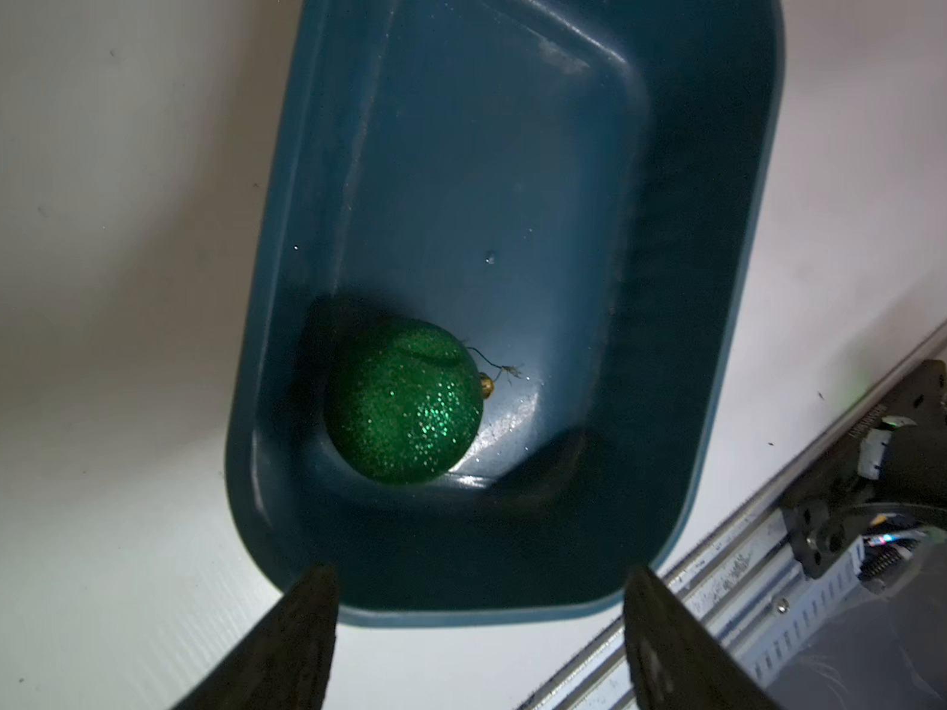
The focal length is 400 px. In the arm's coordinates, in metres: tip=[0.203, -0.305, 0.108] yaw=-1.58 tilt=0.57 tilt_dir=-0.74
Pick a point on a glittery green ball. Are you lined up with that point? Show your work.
Glittery green ball: at (405, 391)
Spot straight below the gripper: (400, 466)
Gap right in the picture: about -0.007 m
Gap up in the picture: about 0.039 m
Picture right, in the arm's axes = (cos(yaw), sin(yaw)) = (cos(-1.58), sin(-1.58)) = (-0.009, -1.000)
Picture up, in the arm's axes = (-sin(yaw), cos(yaw)) = (1.000, -0.009)
Move = gap right * picture right + gap up * picture up = -0.007 * (-0.009, -1.000) + 0.039 * (1.000, -0.009) = (0.039, 0.007) m
New position = tip + move = (0.203, -0.305) + (0.039, 0.007) = (0.242, -0.298) m
Length of the move = sqrt(0.039^2 + 0.007^2) = 0.040 m
Lined up (within 0.02 m)? 0.040 >= 0.02, so no
